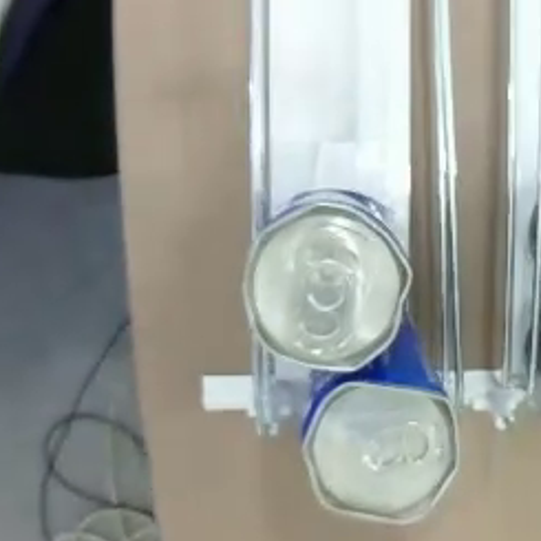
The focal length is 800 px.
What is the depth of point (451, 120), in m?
0.367
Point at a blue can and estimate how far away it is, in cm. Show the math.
Position in the image: (380, 420)
Opposite edges: (307, 469), (449, 402)
Apparent span = sqrt((449 - 307)^2 + (469 - 402)^2) = 157 px
Physical span: about 5.0 cm
Depth = focal length * physical span / apparent span = 800 * 5.0 / 157 = 25.5 cm
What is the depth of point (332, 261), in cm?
23.8
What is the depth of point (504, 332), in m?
0.388
